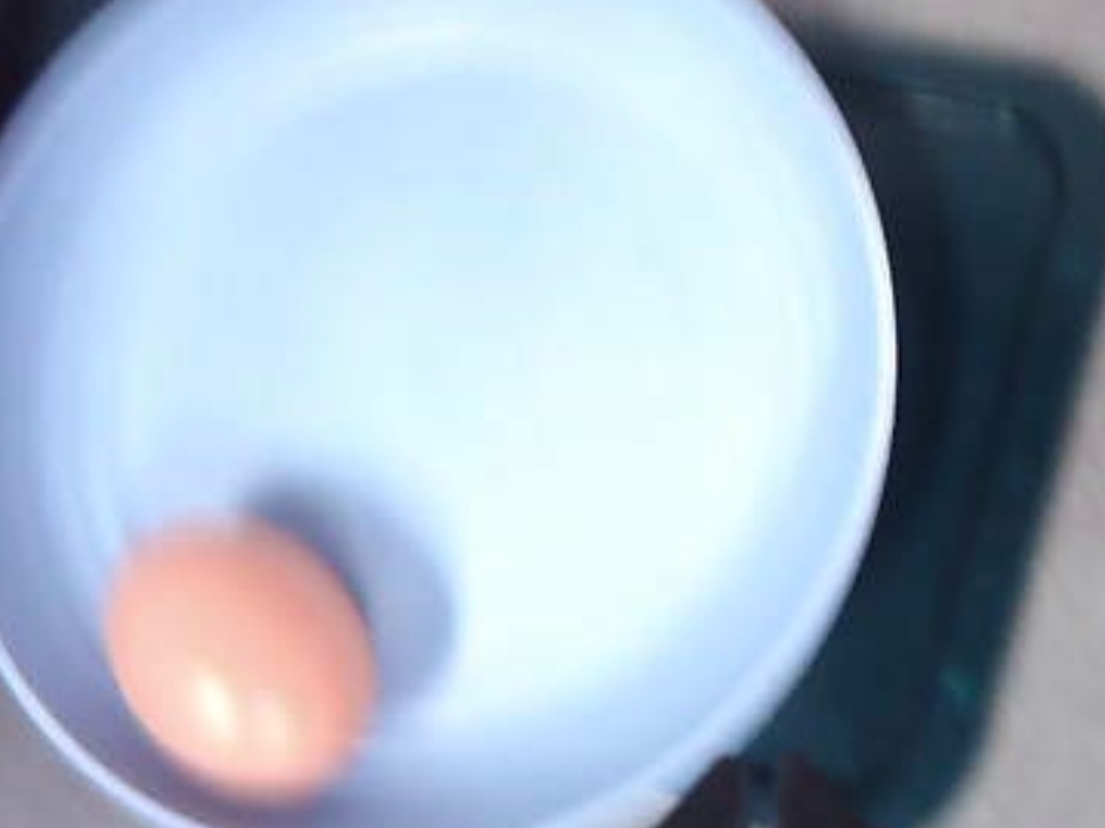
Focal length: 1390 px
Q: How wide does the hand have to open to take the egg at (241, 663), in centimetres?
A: 4.4 cm.
